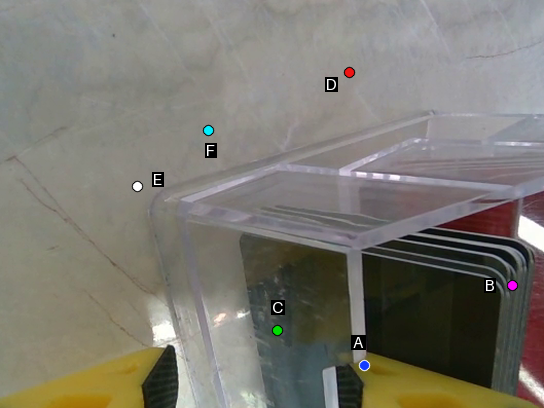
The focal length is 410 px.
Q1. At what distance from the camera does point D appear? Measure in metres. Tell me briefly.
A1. Somewhere near 0.111 metres.

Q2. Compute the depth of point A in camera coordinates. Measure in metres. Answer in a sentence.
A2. It's about 0.079 metres away.

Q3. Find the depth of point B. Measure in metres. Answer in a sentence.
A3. Its depth is about 0.070 metres.

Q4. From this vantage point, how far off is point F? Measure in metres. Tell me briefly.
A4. Roughly 0.092 metres.

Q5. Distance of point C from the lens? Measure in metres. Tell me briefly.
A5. 0.108 metres from the camera.

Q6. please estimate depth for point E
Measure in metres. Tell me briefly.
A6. Maybe 0.086 metres.

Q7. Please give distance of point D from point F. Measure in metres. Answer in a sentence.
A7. My estimate is 0.044 metres.

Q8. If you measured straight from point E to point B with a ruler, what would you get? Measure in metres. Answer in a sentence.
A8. That's roughly 0.074 metres.

